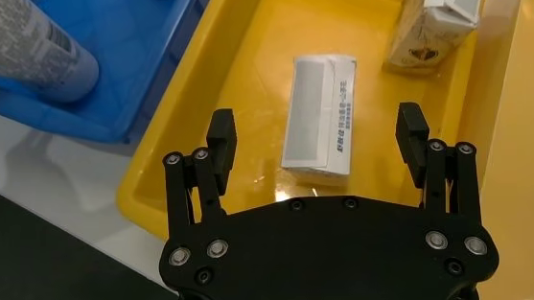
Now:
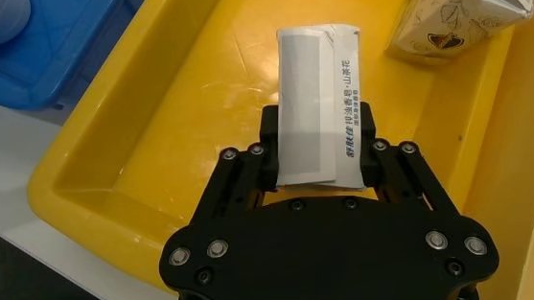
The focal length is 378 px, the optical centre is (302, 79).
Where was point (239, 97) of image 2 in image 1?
[265, 119]
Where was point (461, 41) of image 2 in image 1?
[436, 52]
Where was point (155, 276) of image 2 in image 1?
hidden
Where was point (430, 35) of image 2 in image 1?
[411, 51]
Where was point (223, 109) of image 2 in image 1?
[253, 130]
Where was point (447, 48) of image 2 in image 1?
[427, 59]
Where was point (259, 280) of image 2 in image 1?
on the gripper
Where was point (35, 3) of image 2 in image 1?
[102, 64]
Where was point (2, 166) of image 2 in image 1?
[89, 192]
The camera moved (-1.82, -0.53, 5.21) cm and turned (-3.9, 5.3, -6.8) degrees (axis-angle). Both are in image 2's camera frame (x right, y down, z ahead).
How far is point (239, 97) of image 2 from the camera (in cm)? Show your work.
Same point in image 1: (265, 119)
Lens distortion: small
Without the rotation = (265, 119) rotated by (3.9, -5.3, 6.8) degrees = (227, 87)
Shift in x = 227 - 239 = -12 px
Pixels from centre = 227 - 302 = -75 px
Depth = (focal length · move right - pixels from centre · move ahead) / shift = (378 · (-1.82) - (-75) · 5.21) / (-12) = (-687.96 - (-390.75)) / (-12) = -297.21 / (-12) = 24.8 cm
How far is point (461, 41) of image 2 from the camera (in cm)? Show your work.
Same point in image 1: (436, 52)
Lens distortion: small
Without the rotation = (436, 52) rotated by (3.9, -5.3, 6.8) degrees = (402, 41)
Shift in x = 402 - 461 = -59 px
Pixels from centre = 402 - 302 = 100 px
Depth = (focal length · move right - pixels from centre · move ahead) / shift = (378 · (-1.82) - 100 · 5.21) / (-59) = (-687.96 - 521) / (-59) = -1208.96 / (-59) = 20.5 cm
